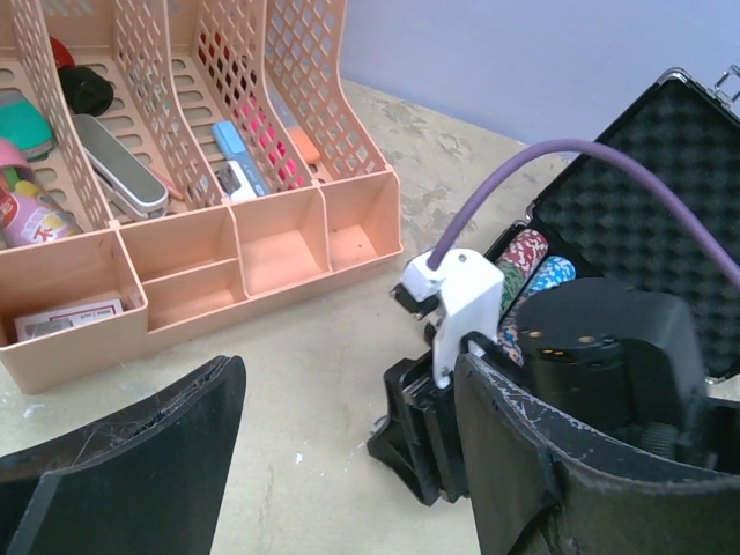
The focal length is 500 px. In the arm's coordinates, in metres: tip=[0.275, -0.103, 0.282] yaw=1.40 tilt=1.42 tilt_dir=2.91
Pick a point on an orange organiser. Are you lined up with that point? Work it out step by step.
Orange organiser: pixel (153, 35)
Where the gripper would land if lowered straight down: (220, 505)
Gap right in the picture ≈ -0.127 m
Gap up in the picture ≈ 0.322 m
Picture right, in the arm's axes = (cos(yaw), sin(yaw)) = (cos(1.40), sin(1.40)) = (0.170, 0.985)
Picture up, in the arm's axes = (-sin(yaw), cos(yaw)) = (-0.985, 0.170)
Move = gap right · picture right + gap up · picture up = -0.127 · (0.170, 0.985) + 0.322 · (-0.985, 0.170) = (-0.339, -0.070) m
New position = tip + move = (0.275, -0.103) + (-0.339, -0.070) = (-0.064, -0.173) m
Length of the move = √((-0.339)² + (-0.070)²) = 0.346 m
Lined up (within 0.02 m)? 0.346 ≥ 0.02, so no
